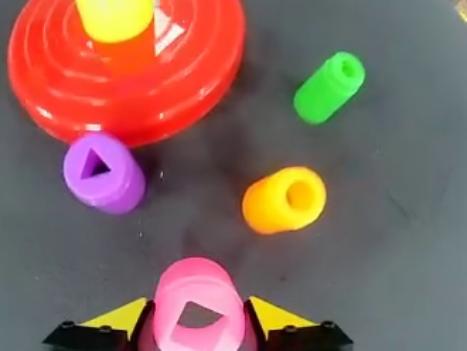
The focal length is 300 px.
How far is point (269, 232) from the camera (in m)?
0.17
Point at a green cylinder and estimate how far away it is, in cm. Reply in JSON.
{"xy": [336, 82], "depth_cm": 14.8}
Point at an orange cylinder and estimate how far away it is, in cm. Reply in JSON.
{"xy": [282, 203], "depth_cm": 13.1}
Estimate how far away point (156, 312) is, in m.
0.10
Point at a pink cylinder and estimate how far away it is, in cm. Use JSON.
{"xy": [194, 280], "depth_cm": 10.1}
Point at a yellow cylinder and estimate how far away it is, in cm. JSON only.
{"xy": [116, 13], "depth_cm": 14.1}
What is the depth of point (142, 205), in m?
0.18
